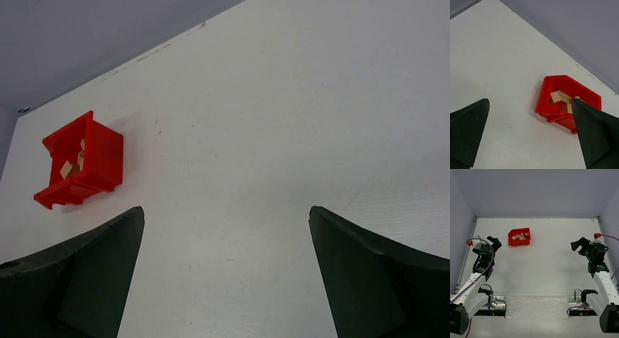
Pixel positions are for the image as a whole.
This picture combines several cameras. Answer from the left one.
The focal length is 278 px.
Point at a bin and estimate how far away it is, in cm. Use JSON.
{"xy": [105, 151], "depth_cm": 47.2}
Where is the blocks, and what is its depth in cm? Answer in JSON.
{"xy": [70, 166], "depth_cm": 53.0}
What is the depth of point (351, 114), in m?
0.320
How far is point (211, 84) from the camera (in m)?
0.451
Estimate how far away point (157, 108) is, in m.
0.500
